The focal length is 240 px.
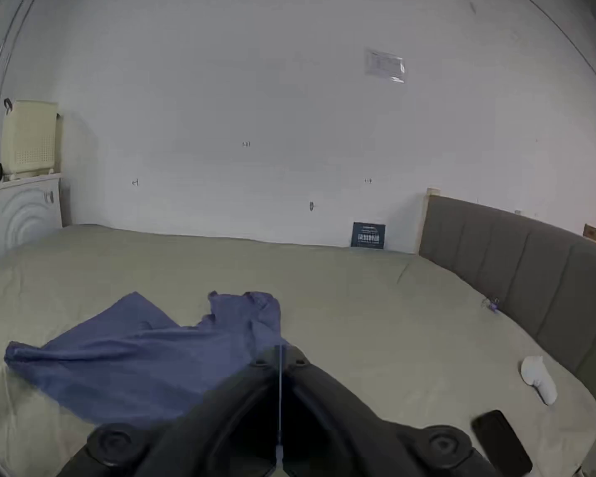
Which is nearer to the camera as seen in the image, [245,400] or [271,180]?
[245,400]

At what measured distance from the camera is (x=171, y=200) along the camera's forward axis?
3.727 feet

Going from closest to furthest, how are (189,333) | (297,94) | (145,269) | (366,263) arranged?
(189,333) → (145,269) → (366,263) → (297,94)

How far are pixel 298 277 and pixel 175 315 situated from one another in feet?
1.314

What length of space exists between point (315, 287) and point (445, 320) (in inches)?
14.95

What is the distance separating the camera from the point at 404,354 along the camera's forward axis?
1.359ft

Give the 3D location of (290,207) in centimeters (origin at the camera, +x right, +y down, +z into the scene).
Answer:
(-3.4, -15.2, 116.7)

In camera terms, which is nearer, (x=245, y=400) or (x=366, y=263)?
(x=245, y=400)

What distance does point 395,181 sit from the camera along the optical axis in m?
1.142

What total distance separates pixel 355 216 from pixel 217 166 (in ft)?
2.433

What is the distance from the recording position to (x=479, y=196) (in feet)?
3.827

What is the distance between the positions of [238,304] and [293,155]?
2.657 ft

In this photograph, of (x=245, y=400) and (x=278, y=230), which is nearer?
(x=245, y=400)

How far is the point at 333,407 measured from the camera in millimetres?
60

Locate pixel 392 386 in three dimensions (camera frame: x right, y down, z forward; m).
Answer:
(0.167, 0.252, 0.336)

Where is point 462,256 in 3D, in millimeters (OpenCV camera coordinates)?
(627, 64, 761)

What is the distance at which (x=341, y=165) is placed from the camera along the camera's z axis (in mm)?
1121

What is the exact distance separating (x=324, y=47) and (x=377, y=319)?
1251 mm

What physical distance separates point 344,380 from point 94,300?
2.002ft

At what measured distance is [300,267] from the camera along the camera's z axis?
2.752 ft

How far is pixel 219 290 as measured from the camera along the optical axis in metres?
0.613

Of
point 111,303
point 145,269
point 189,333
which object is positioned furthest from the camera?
point 145,269

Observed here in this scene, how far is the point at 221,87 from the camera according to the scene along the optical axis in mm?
997
